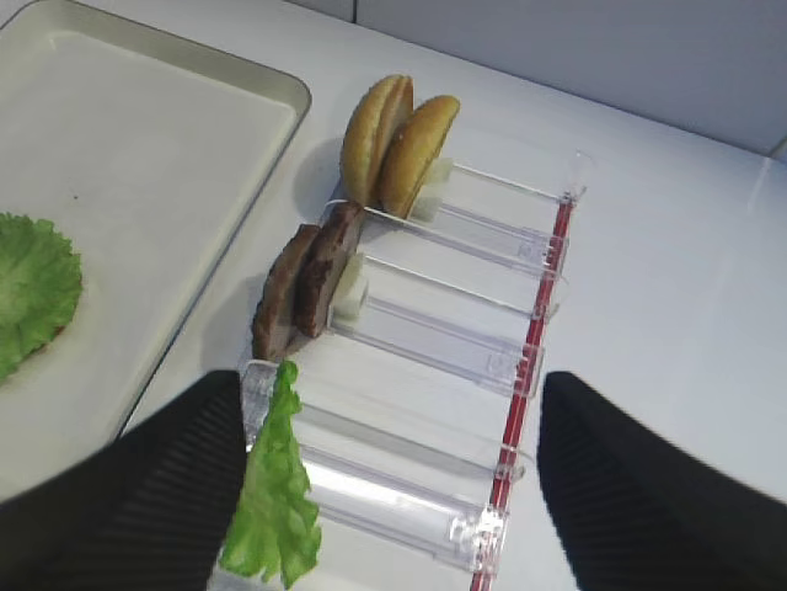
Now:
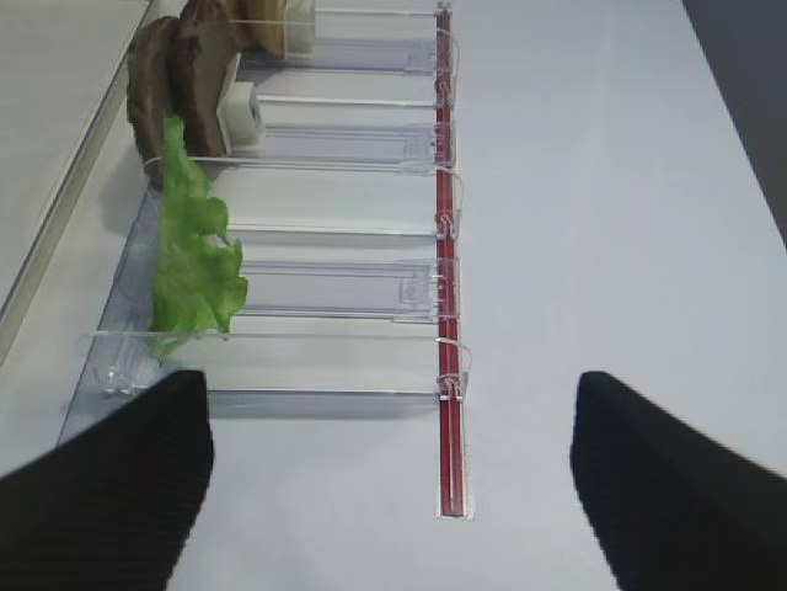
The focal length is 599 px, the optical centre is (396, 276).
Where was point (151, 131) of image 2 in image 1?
[269, 345]
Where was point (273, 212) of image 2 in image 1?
[354, 399]
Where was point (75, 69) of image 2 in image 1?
[212, 177]
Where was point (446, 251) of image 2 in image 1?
[500, 496]
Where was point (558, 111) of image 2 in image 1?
[649, 357]
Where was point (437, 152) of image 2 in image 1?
[518, 377]
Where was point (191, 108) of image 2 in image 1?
[309, 317]
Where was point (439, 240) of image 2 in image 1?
[497, 479]
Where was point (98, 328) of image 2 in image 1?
hidden
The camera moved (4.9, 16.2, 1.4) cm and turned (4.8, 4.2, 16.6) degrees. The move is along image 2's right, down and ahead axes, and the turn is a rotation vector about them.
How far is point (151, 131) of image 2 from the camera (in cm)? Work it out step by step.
In image 1: (269, 345)
Lens distortion: small
Without the rotation = (269, 345) rotated by (-4.8, -4.2, -16.6) degrees = (254, 439)
Parallax in y = 439 - 131 = 308 px
Pixels from centre = 439 - 276 = 163 px
Depth = (focal length * move down - pixels from centre * move ahead) / parallax = (599 * 16.2 - 163 * 1.4) / 308 = (9703.8 - 228.2) / 308 = 9475.6 / 308 = 30.8 cm
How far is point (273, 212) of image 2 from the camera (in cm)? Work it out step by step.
In image 1: (354, 399)
Lens distortion: small
Without the rotation = (354, 399) rotated by (-4.8, -4.2, -16.6) degrees = (354, 466)
Parallax in y = 466 - 212 = 254 px
Pixels from centre = 466 - 276 = 190 px
Depth = (focal length * move down - pixels from centre * move ahead) / parallax = (599 * 16.2 - 190 * 1.4) / 254 = (9703.8 - 266) / 254 = 9437.8 / 254 = 37.2 cm
